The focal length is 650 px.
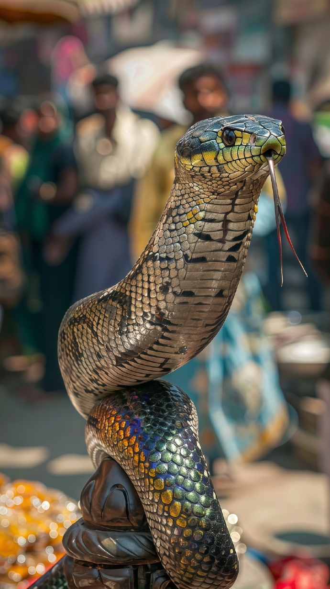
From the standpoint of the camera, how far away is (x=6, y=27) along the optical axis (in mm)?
4453

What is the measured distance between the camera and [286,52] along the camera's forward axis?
22.5 feet

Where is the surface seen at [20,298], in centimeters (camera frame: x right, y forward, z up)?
(-111, 502, -3)

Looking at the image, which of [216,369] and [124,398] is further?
[216,369]

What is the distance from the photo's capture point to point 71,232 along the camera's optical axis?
413 cm

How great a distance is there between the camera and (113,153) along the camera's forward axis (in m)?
4.04

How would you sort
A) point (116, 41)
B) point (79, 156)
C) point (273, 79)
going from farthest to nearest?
point (116, 41) > point (273, 79) > point (79, 156)

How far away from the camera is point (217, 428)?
290cm

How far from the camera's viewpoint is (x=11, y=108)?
5.18m

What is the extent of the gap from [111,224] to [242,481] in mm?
1730

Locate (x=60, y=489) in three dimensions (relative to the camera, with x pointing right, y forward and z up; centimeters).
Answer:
(-50, 312, -93)

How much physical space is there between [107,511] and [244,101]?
646 cm

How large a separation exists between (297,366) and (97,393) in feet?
9.14

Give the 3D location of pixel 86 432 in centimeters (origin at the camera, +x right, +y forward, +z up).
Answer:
(-11, 92, -19)

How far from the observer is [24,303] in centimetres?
509

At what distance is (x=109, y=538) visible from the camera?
0.82 m

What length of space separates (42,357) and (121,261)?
1.76 metres

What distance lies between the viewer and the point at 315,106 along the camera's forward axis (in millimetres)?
6188

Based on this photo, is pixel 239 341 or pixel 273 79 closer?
pixel 239 341

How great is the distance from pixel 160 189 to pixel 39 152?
1931mm

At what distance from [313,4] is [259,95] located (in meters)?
1.01

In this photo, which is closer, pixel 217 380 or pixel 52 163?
pixel 217 380

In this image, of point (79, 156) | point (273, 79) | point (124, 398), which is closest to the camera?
point (124, 398)
